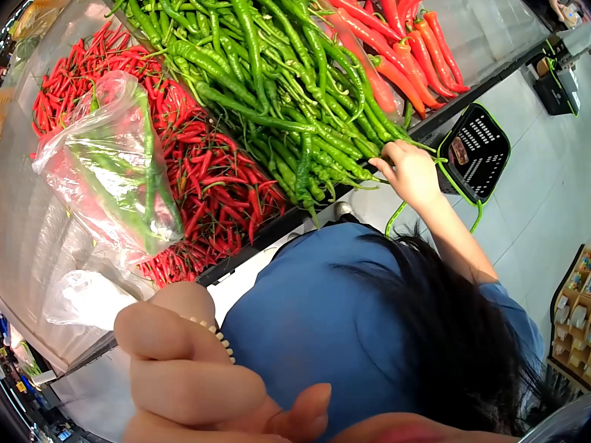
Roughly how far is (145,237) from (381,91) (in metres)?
0.51

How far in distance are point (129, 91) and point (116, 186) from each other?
0.482 feet

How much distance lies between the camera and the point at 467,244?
0.940 ft

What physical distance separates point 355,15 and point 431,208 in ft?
1.24

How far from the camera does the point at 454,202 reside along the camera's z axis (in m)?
1.10

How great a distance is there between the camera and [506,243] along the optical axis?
1.10m

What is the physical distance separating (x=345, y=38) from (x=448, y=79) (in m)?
0.26

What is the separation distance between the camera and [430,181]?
0.993ft

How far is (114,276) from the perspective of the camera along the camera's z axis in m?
0.49

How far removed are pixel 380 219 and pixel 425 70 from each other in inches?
39.24

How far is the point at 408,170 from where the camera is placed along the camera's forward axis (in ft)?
1.00

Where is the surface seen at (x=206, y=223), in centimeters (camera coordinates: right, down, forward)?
(-16.1, 0.4, 39.8)

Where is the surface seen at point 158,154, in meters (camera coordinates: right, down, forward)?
(-0.217, -0.105, 0.310)

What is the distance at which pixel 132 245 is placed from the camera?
0.34m

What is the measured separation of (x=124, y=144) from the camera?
24.7cm

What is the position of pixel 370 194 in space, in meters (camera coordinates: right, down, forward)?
(0.436, -0.157, 1.287)

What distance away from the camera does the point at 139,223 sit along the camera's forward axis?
0.993 ft

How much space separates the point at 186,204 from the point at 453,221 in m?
0.46
